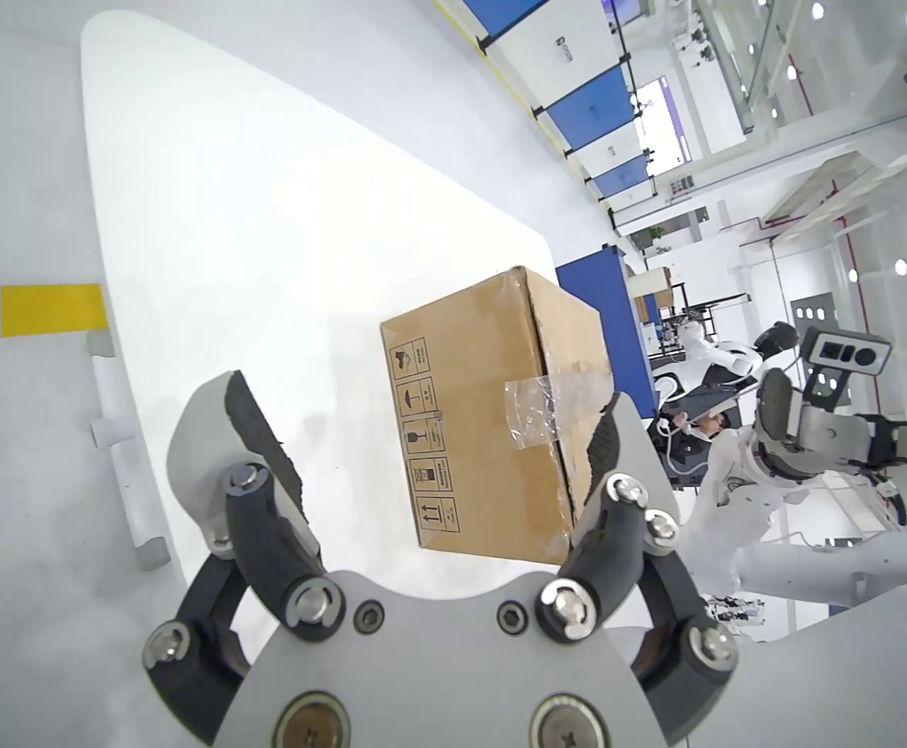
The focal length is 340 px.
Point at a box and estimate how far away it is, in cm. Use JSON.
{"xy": [483, 494], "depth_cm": 29.4}
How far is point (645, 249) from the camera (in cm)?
683.5
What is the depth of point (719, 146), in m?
5.110
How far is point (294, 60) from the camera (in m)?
1.196
